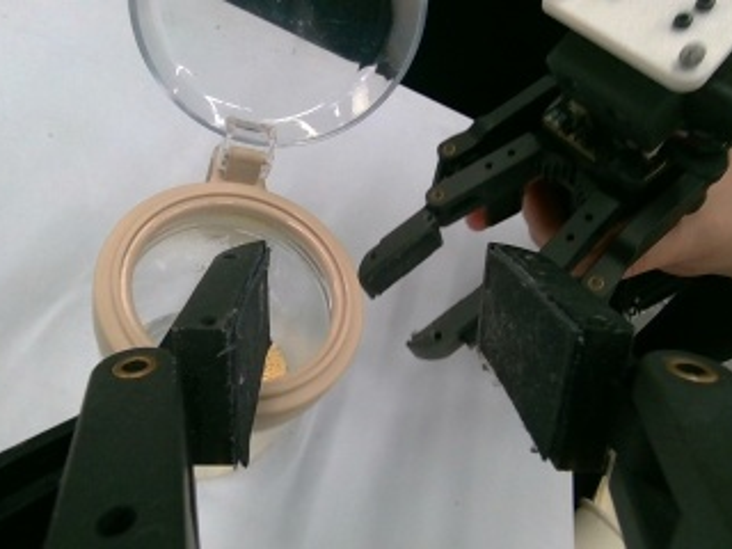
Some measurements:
Looking at this photo, what's the depth of the spot at pixel <266, 442> in meters?
0.215
Between the spot at pixel <419, 101> and the spot at pixel <142, 170>, what's closest to the camera?
spot at pixel <142, 170>
What's the camera depth reading for the spot at pixel <637, 90> in meters?
0.152
